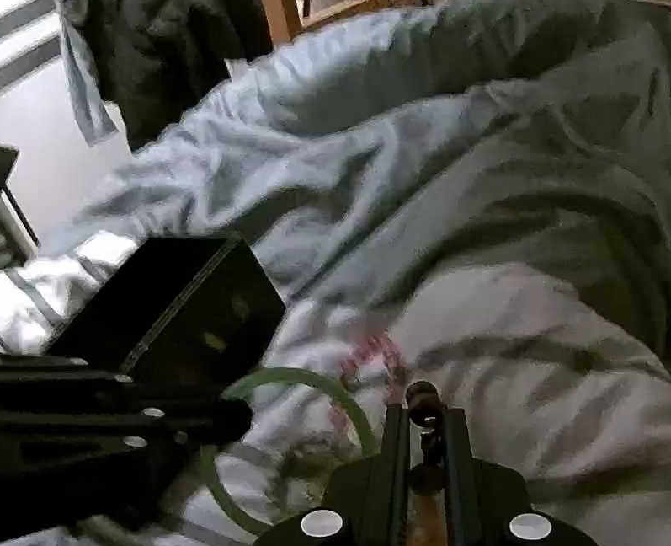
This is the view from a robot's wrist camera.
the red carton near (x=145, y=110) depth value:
no red carton in view
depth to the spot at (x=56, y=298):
347mm
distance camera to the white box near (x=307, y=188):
no white box in this image
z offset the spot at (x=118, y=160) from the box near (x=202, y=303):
1854mm
